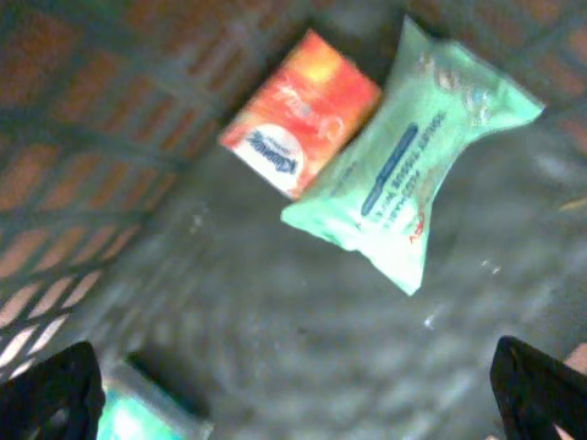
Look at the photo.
Input: In this image, is the point at (333, 136) over 48 cm away from the camera? Yes or no?
Output: No
Input: Which lies at the greater depth: the point at (372, 169) or the point at (456, 350)?
Output: point at (456, 350)
Input: In this image, which is closer: the point at (177, 106) or the point at (482, 329)?
Output: point at (177, 106)
Input: Find the distance between the point at (303, 253) and the camera. Answer in cm. Round it.
Output: 24
Input: distance camera the point at (516, 98)
Answer in cm. Round it.
Output: 21
Input: What distance separates the point at (372, 169) from the point at (177, 106), in cm? Round it.
Output: 10
